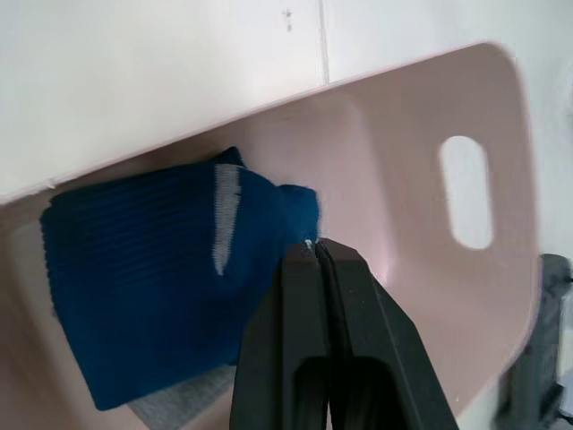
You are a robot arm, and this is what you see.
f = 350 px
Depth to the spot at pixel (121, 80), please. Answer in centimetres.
Roughly 15.5 cm from the viewpoint.
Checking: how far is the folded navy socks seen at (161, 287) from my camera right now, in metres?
Approximately 0.131 m.
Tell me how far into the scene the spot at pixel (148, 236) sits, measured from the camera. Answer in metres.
Approximately 0.129 m.
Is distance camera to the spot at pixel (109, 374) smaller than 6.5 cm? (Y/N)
N
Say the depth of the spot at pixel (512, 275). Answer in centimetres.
The camera is 19.4 cm from the spot at pixel (512, 275).
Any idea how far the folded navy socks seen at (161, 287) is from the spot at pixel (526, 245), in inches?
About 7.3 in, straight-line.
